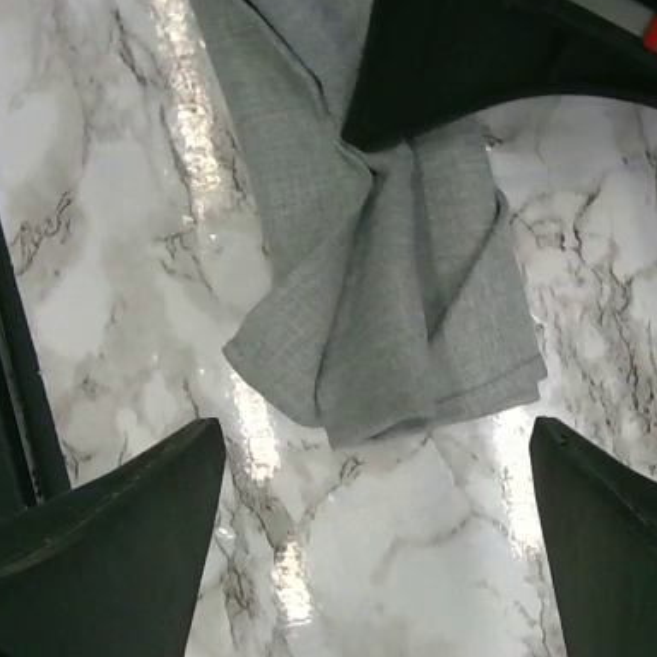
* **forward gap from fingertips along the gripper's pointing direction to the grey cloth near (390, 329):** 9.4 centimetres
